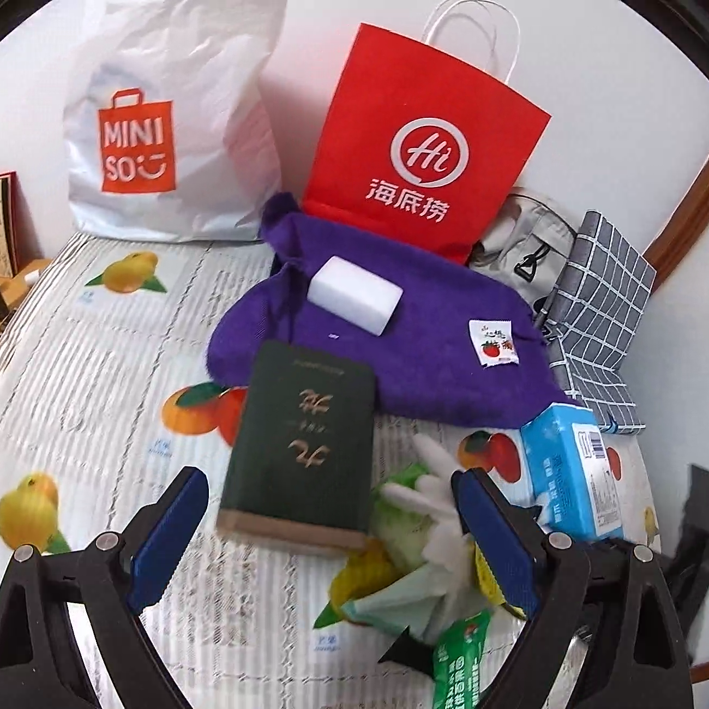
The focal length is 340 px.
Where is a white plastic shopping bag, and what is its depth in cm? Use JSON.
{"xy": [171, 151], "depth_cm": 20.5}
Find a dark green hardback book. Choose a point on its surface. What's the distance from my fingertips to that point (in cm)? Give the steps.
Where the fingertips would meet: at (333, 466), depth ≈ 13.1 cm
Dark green hardback book: at (301, 458), depth ≈ 17.1 cm
Forward = object depth - fingertip depth = 17.1 - 13.1 = 4.0 cm
Right of the fingertips ≈ -1.7 cm
Down from the fingertips ≈ 0.7 cm
Distance = √(forward² + right² + down²) = √(4.0² + (-1.7)² + 0.7²) = 4.4 cm
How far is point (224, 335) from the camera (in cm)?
23.2
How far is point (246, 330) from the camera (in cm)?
23.6
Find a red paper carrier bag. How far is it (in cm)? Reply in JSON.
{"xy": [426, 144], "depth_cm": 27.6}
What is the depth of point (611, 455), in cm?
35.6
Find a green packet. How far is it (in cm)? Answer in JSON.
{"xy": [459, 648], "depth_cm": 15.6}
